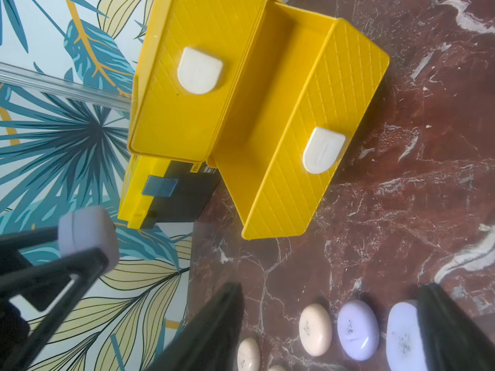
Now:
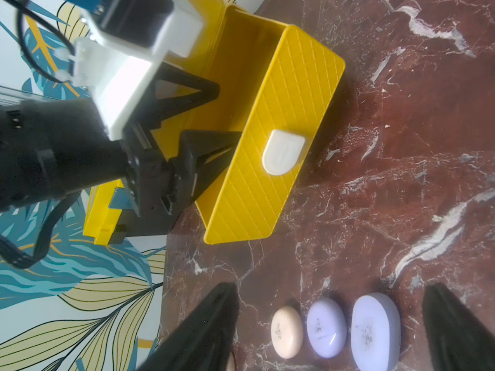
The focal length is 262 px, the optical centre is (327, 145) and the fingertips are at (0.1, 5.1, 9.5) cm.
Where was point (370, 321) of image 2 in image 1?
[408, 329]
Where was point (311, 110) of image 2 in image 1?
[352, 108]
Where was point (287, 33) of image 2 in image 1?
[335, 27]
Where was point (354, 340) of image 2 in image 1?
[390, 346]
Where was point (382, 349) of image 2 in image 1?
[420, 360]
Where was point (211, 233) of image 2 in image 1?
[249, 228]
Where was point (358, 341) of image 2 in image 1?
[395, 348]
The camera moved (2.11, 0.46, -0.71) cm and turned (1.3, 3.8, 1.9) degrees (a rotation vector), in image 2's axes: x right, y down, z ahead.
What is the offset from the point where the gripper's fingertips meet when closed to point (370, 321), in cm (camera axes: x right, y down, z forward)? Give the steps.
In image 1: (408, 329)
Lens distortion: small
With the camera's turn undone = (408, 329) rotated by (-1.3, -3.8, -1.9) degrees = (397, 332)
Shift in x = 397 - 370 = 27 px
Pixels from centre = 397 - 327 = 70 px
Depth = (focal length * move right - pixels from centre * move ahead) / shift = (262 * 2.11 - 70 * (-0.71)) / 27 = (552.82 - (-49.7)) / 27 = 602.52 / 27 = 22.3 cm
Right of the camera ~ 3.6 cm
Down from the camera ~ 13.9 cm
Offset = (right, down, depth) - fingertips = (3.6, 13.9, 22.3) - (0.1, 5.1, 9.5) = (3.5, 8.8, 12.8) cm
Between the fingers? no
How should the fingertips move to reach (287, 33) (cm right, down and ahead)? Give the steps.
In image 1: (335, 27)
Lens distortion: small
With the camera's turn undone = (335, 27) rotated by (-1.3, -3.8, -1.9) degrees = (314, 34)
Shift in x = 314 - 287 = 27 px
Pixels from centre = 314 - 327 = -13 px
Depth = (focal length * move right - pixels from centre * move ahead) / shift = (262 * 2.11 - (-13) * (-0.71)) / 27 = (552.82 - 9.23) / 27 = 543.59 / 27 = 20.1 cm
Right of the camera ~ -3.1 cm
Down from the camera ~ -8.0 cm
Offset = (right, down, depth) - fingertips = (-3.1, -8.0, 20.1) - (0.1, 5.1, 9.5) = (-3.2, -13.1, 10.6) cm
Between the fingers? no
